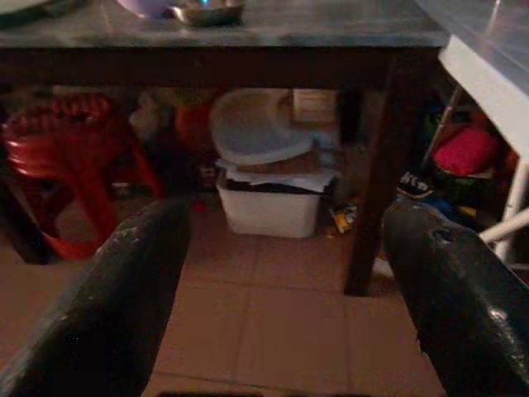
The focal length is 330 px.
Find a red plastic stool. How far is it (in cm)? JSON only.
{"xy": [70, 141], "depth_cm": 83.0}
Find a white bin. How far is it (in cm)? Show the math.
Location: (254, 212)
Edge pixels: (221, 200), (315, 222)
Span in pixels = sqrt((315 - 221)^2 + (222 - 200)^2) = 97 px
Physical span ≈ 29.7 cm
Depth = focal length * physical span / span in pixels = 330 * 29.7 / 97 = 101.0 cm
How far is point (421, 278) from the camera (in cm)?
7.8
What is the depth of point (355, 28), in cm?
49.6
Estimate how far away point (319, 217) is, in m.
1.126
